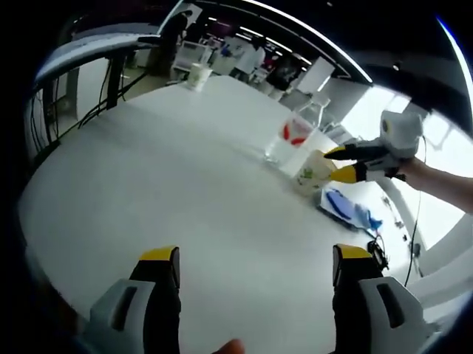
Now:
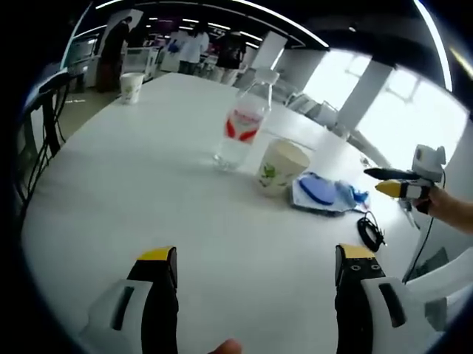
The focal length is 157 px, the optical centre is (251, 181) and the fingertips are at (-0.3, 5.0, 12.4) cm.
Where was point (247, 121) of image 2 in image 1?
[300, 129]
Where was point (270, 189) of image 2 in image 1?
[304, 189]
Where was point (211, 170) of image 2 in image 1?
[259, 163]
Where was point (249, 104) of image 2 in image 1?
[303, 118]
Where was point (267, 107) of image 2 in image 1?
[317, 123]
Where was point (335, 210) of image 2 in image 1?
[352, 223]
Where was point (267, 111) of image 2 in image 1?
[316, 127]
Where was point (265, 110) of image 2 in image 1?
[315, 125]
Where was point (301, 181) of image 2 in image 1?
[328, 193]
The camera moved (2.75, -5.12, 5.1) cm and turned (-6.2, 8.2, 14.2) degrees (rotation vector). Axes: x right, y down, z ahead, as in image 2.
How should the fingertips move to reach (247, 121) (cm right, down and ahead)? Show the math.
In image 1: (300, 129)
Lens distortion: too large to triangulate
Estimated depth ≈ 20.3 cm
Right of the camera ≈ -0.6 cm
Down from the camera ≈ -8.3 cm
From the fingertips = (right, down, depth) - fingertips = (-0.6, -8.3, 20.3) - (-0.3, 5.0, 12.4) = (-0.3, -13.3, 7.9) cm
If I closed now, would that point be between the fingertips? no
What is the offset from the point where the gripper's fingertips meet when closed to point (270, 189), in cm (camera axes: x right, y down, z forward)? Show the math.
In image 1: (304, 189)
Lens distortion: small
With the camera's turn undone = (304, 189) rotated by (6.2, -8.2, -14.2) degrees = (279, 162)
Disparity in y = 162 - 189 = -27 px
Pixels from centre = 162 - 181 = -19 px
Depth = (focal length × move down - pixels from centre × move ahead) / disparity = (157 × (-5.12) - (-19) × 5.1) / (-27) = (-803.84 - (-96.9)) / (-27) = -706.94 / (-27) = 26.2 cm
Right of the camera = (x - centre x) × depth / focal length = (270 - 251) × 26.2 / 157 = 3.2 cm
Down from the camera = (y - centre y) × depth / focal length = (189 - 181) × 26.2 / 157 = 1.3 cm
From the fingertips = (right, down, depth) - fingertips = (3.2, 1.3, 26.2) - (-0.3, 5.0, 12.4) = (3.5, -3.7, 13.8) cm
If I closed now, would that point be between the fingertips? no
